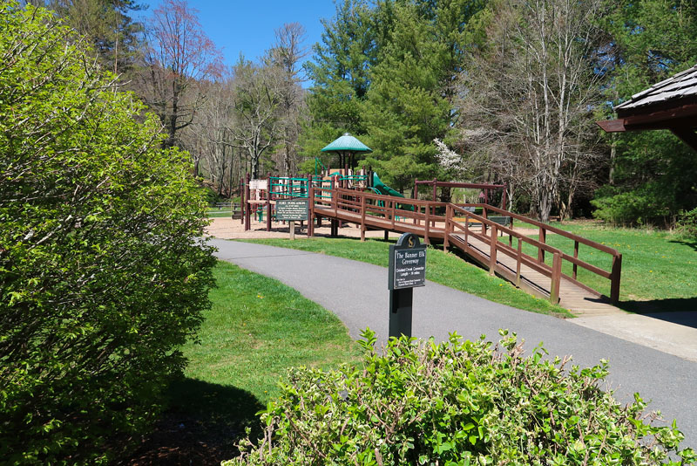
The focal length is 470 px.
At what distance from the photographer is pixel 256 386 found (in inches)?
190

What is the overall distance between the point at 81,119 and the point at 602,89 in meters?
30.6

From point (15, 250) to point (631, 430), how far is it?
302 centimetres

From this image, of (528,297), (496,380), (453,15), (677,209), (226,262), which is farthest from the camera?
(453,15)

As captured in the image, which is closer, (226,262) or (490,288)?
(490,288)

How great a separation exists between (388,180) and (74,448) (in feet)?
94.9

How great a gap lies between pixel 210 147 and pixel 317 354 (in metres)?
53.5

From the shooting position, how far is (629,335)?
21.9ft

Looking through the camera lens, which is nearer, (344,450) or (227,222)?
(344,450)

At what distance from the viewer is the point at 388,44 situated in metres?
35.8

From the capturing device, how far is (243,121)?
4797 cm

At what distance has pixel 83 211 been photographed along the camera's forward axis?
268cm

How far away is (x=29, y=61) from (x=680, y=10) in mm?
26483

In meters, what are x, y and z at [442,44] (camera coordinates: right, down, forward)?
(6.32, -12.74, 31.47)

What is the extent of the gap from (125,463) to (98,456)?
2.45 feet

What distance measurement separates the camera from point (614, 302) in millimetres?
8375

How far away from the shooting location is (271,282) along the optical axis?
9.24m

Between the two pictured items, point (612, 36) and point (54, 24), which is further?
point (612, 36)

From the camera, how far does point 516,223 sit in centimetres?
2516

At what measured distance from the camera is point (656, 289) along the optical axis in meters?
10.0

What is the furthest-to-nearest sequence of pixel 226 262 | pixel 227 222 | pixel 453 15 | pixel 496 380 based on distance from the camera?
pixel 453 15 > pixel 227 222 > pixel 226 262 > pixel 496 380

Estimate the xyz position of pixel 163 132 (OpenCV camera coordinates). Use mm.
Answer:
(-1411, -767, 3551)

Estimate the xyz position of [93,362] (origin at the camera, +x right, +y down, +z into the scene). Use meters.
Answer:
(-1.59, 0.81, 2.91)
